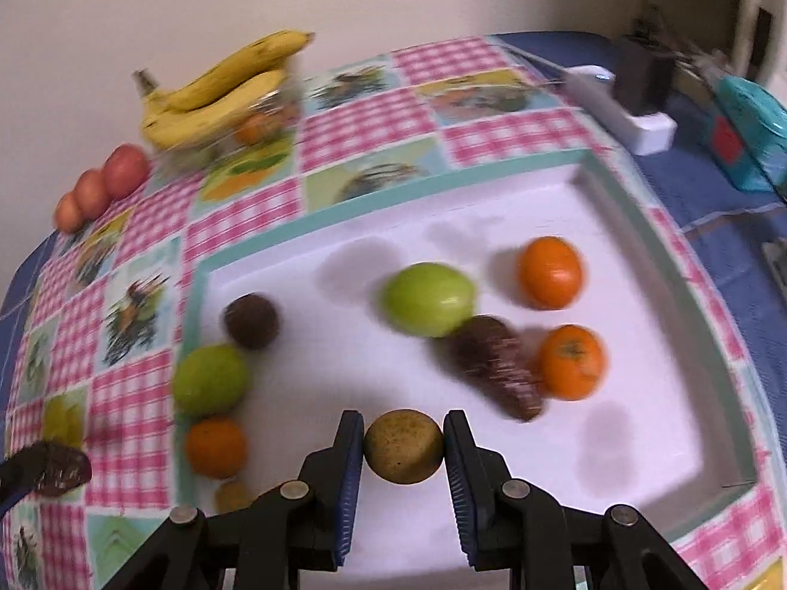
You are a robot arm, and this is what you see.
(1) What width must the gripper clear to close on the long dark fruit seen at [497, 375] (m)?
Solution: About 0.027 m.
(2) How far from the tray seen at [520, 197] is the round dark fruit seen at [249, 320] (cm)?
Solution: About 19.4 cm.
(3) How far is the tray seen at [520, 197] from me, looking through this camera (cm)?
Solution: About 23.3 cm.
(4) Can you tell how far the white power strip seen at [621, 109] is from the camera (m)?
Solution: About 0.227 m.
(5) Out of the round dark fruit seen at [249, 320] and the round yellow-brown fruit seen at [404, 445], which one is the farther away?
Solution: The round dark fruit.
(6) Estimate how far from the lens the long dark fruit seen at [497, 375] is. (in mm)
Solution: About 159 mm.
